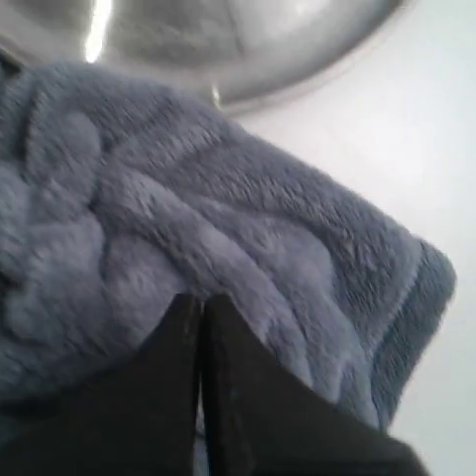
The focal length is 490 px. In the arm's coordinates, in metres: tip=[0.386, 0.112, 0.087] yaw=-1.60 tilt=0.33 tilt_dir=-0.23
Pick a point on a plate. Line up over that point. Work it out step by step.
Plate: pixel (177, 41)
Spot straight below the gripper: (180, 285)
Offset right in the picture ~ -0.003 m
Offset up in the picture ~ 0.108 m
Picture right, in the arm's axes = (cos(yaw), sin(yaw)) = (cos(-1.60), sin(-1.60)) = (-0.029, -1.000)
Picture up, in the arm's axes = (-sin(yaw), cos(yaw)) = (1.000, -0.029)
Move = offset right * picture right + offset up * picture up = -0.003 * (-0.029, -1.000) + 0.108 * (1.000, -0.029) = (0.108, 0.000) m
Target = tip + move = (0.386, 0.112) + (0.108, 0.000) = (0.494, 0.112) m
Length of the move = sqrt(0.108**2 + 0.000**2) = 0.108 m
Lined up already (within 0.02 m)? 0.108 >= 0.02, so no
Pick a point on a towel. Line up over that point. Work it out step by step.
Towel: pixel (126, 228)
Spot straight below the gripper: (180, 285)
Offset right in the picture ~ -0.022 m
Offset up in the picture ~ 0.027 m
Picture right, in the arm's axes = (cos(yaw), sin(yaw)) = (cos(-1.60), sin(-1.60)) = (-0.029, -1.000)
Picture up, in the arm's axes = (-sin(yaw), cos(yaw)) = (1.000, -0.029)
Move = offset right * picture right + offset up * picture up = -0.022 * (-0.029, -1.000) + 0.027 * (1.000, -0.029) = (0.028, 0.021) m
Target = tip + move = (0.386, 0.112) + (0.028, 0.021) = (0.414, 0.133) m
Length of the move = sqrt(0.028**2 + 0.021**2) = 0.035 m
Lined up already (within 0.02 m)? 0.035 >= 0.02, so no
